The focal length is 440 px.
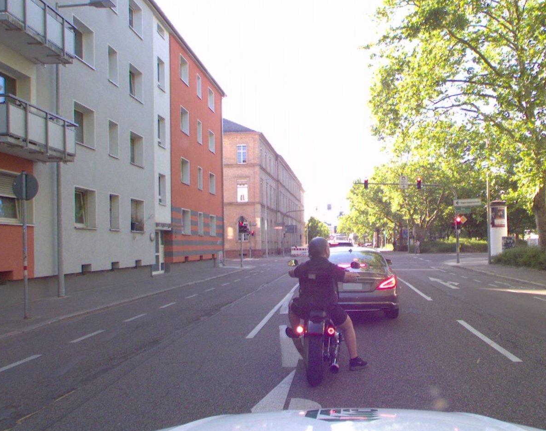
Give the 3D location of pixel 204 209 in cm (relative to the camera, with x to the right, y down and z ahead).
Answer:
(-401, -35, 2846)

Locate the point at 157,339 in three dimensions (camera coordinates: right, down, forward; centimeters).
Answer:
(-190, 209, 782)

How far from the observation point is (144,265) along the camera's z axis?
20336 mm

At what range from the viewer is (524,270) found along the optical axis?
18.8 meters

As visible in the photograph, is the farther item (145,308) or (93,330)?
(145,308)

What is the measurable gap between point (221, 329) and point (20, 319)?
16.3 feet

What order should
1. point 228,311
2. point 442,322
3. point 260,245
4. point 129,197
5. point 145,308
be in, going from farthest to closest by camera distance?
1. point 260,245
2. point 129,197
3. point 145,308
4. point 228,311
5. point 442,322

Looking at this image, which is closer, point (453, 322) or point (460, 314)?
point (453, 322)

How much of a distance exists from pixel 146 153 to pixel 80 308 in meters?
10.1

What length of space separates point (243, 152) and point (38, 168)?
37.5m

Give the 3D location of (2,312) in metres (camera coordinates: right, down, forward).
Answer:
(-6.20, 2.27, 11.34)

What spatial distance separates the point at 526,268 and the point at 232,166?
35.4 metres

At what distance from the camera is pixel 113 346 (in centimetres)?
749

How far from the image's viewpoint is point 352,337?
5331 mm

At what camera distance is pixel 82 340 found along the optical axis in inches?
313

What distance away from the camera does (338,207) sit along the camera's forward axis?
51.5m

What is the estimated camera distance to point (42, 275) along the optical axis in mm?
13673

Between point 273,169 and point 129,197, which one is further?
point 273,169

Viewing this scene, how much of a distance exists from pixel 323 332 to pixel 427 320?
4.37 m

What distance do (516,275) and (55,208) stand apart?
16.9 m

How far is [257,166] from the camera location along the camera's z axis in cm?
4965

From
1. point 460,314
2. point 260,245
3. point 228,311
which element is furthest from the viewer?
point 260,245

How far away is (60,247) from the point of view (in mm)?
14149
